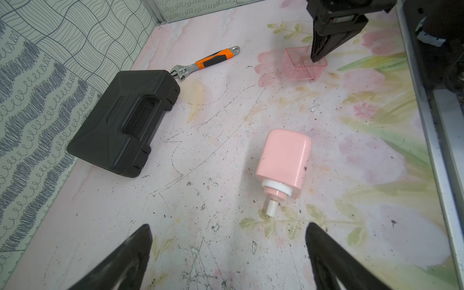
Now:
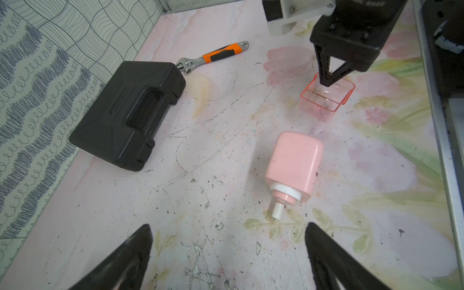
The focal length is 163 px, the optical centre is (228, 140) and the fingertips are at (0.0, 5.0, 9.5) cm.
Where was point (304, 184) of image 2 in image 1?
[294, 179]
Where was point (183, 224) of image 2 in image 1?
[180, 227]
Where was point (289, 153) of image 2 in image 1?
[278, 150]
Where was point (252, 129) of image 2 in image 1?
[245, 130]
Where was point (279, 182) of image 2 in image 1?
[270, 179]
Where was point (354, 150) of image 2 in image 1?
[345, 144]
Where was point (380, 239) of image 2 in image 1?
[373, 231]
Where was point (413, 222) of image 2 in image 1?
[405, 212]
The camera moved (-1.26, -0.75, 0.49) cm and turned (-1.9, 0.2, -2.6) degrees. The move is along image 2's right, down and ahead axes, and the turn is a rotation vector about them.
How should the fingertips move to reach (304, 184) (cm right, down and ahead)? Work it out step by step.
In image 1: (294, 179)
Lens distortion: small
Without the rotation = (294, 179) rotated by (1.9, -0.2, 2.6) degrees = (291, 176)
Disparity in x = 291 - 304 = -13 px
Pixels from centre = 291 - 228 = 63 px
Depth = (focal length * move right - pixels from centre * move ahead) / disparity = (163 * (-1.26) - 63 * 0.49) / (-13) = (-205.38 - 30.87) / (-13) = -236.25 / (-13) = 18.2 cm
Right of the camera: about 8.5 cm
Down from the camera: about 4.6 cm
Offset = (right, down, depth) - fingertips = (8.5, 4.6, 18.2) - (0.0, 5.0, 9.5) = (8.5, -0.4, 8.7) cm
If I closed now, would that point be between the fingertips? no
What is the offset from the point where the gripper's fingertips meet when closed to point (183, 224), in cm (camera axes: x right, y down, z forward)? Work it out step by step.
In image 1: (180, 227)
Lens distortion: small
Without the rotation = (180, 227) rotated by (1.9, -0.2, 2.6) degrees = (176, 218)
Disparity in x = 176 - 183 = -7 px, too small to triangulate
Depth by eye: about 27.3 cm
Right of the camera: about -7.6 cm
Down from the camera: about 13.1 cm
Offset = (right, down, depth) - fingertips = (-7.6, 13.1, 27.3) - (0.0, 5.0, 9.5) = (-7.6, 8.1, 17.8) cm
If I closed now, would that point be between the fingertips? no
